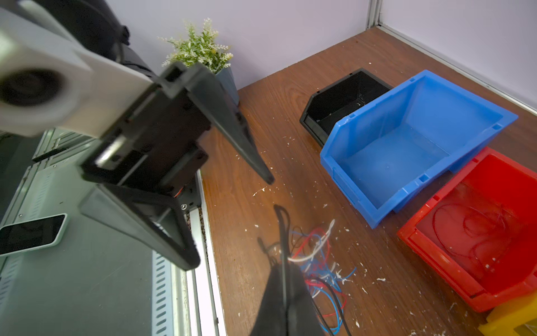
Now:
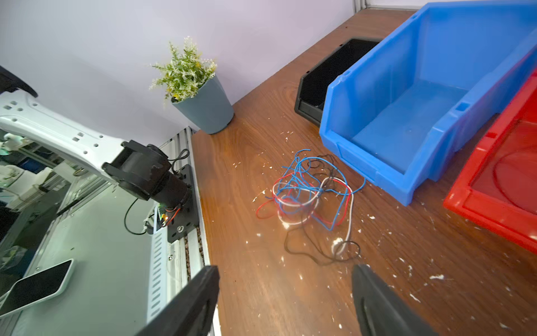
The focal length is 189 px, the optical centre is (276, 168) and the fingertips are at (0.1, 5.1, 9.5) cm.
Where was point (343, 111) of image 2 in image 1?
[343, 142]
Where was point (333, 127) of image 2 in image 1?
[332, 153]
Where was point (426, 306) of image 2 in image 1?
[370, 296]
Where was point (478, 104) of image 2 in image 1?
[435, 176]
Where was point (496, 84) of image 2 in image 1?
[448, 167]
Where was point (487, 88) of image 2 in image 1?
[443, 168]
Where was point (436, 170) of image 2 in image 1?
[398, 207]
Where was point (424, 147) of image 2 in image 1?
[394, 197]
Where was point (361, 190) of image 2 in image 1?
[343, 207]
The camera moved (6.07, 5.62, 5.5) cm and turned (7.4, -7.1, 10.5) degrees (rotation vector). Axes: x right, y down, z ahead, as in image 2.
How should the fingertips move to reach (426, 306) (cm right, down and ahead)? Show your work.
Match in image 1: (370, 296)
Lens distortion: small, but non-square pixels can throw off triangulation
Depth by eye: about 18.9 cm
Right of the camera: about 15.1 cm
Down from the camera: about 12.9 cm
From the fingertips = (right, down, depth) - fingertips = (15.1, 12.9, 18.9) - (0.1, 5.1, 9.5) = (15.0, 7.8, 9.4) cm
If I closed now, would that point be between the fingertips? no
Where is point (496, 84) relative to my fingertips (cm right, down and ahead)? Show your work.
Match in image 1: (448, 167)
Lens distortion: small, but non-square pixels can throw off triangulation
Depth by eye: about 18.0 cm
Right of the camera: about 21.1 cm
Down from the camera: about -7.6 cm
From the fingertips = (right, down, depth) - fingertips = (21.1, -7.6, 18.0) - (0.1, 5.1, 9.5) = (21.0, -12.7, 8.5) cm
If I closed now, would that point be between the fingertips? no
